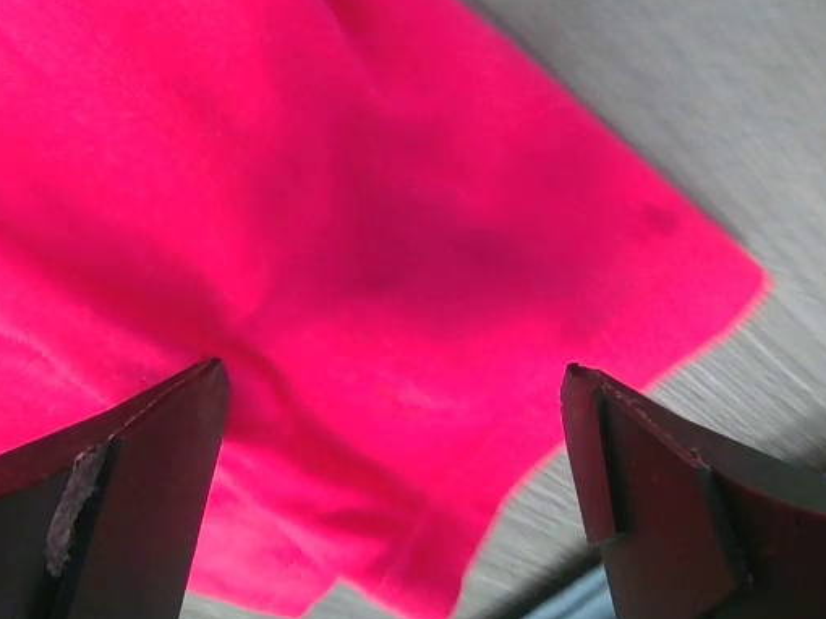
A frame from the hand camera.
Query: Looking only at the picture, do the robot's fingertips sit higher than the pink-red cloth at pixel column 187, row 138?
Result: No.
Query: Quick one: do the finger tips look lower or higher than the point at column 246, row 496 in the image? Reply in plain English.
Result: In the image, the finger tips appear higher than the point at column 246, row 496.
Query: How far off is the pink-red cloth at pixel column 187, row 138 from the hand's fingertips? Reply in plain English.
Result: About 7.0 cm.
